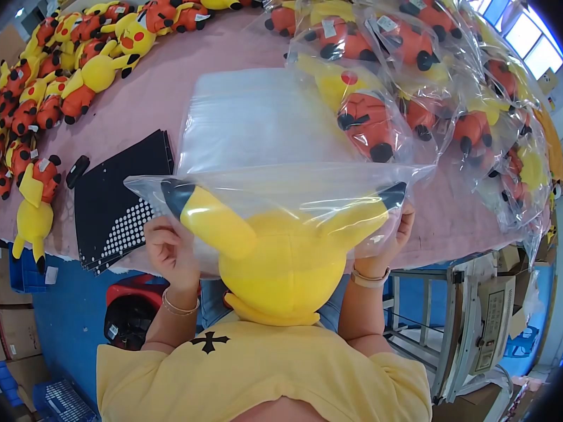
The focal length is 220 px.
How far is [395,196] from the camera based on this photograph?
19.5 cm

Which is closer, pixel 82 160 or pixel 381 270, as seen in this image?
pixel 381 270

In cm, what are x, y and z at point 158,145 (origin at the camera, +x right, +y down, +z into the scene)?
(-29.6, -15.9, 44.5)

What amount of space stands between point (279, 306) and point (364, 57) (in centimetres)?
51.9

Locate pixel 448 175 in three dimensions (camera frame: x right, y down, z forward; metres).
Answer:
(0.488, -0.099, 0.484)

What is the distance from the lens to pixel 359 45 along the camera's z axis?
36.0 cm

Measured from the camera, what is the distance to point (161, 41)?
0.55 metres

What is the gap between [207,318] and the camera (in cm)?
50.6

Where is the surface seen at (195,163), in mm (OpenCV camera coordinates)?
(-190, -105, 443)

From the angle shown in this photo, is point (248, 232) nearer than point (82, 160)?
Yes

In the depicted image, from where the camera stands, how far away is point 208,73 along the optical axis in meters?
0.51

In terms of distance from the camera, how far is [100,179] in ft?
1.35

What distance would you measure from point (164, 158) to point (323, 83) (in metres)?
0.41

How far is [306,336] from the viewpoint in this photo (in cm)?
27.4

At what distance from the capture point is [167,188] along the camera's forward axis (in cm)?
18.4

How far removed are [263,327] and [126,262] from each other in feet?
1.15

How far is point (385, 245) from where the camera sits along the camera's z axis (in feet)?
0.87

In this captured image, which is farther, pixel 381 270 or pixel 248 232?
pixel 381 270

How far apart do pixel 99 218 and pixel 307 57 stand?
2.113ft

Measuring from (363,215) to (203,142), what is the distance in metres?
0.40

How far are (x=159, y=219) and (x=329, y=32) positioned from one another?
514mm

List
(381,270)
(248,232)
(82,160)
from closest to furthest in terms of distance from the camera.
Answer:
(248,232) → (381,270) → (82,160)

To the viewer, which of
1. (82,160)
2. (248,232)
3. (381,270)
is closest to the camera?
(248,232)
